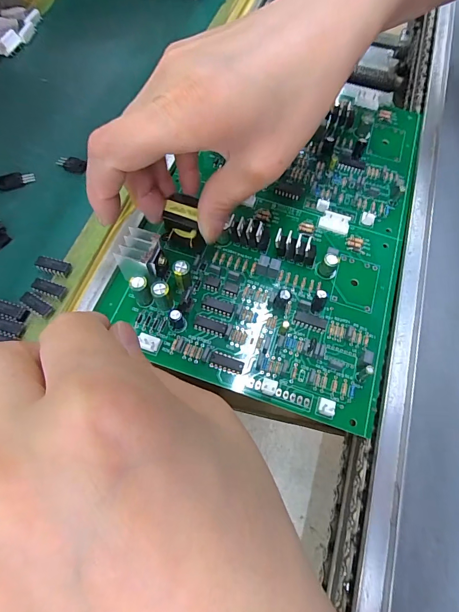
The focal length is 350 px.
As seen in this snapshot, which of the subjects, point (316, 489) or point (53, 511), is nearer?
point (53, 511)

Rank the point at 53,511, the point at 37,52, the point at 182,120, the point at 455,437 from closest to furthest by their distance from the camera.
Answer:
the point at 53,511 → the point at 182,120 → the point at 455,437 → the point at 37,52

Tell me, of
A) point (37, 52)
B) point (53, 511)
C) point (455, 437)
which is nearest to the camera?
point (53, 511)

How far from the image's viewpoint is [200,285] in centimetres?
21.0

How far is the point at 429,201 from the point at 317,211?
0.253 ft

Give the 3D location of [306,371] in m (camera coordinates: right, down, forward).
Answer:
(0.043, 0.036, 0.192)

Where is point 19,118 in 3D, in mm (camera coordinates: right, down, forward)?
(-157, -140, 259)

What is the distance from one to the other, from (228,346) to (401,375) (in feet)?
0.311

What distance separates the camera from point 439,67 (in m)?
0.299

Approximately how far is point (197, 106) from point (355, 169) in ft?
0.526

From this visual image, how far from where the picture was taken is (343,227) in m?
0.229

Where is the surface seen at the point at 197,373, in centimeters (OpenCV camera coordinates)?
(-1.7, 3.7, 19.0)

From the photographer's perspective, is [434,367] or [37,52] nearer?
[434,367]

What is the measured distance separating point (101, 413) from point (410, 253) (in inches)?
8.33

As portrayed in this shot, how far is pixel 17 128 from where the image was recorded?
254mm

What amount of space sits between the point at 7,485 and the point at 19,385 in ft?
0.092

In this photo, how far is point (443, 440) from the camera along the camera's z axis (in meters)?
0.171

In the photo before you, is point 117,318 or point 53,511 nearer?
point 53,511

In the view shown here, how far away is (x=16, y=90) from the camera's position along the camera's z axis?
27.4cm

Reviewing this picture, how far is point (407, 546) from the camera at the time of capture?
14.8 cm

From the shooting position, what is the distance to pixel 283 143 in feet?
0.511

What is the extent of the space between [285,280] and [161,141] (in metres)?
0.110

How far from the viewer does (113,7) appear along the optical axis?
0.313 meters
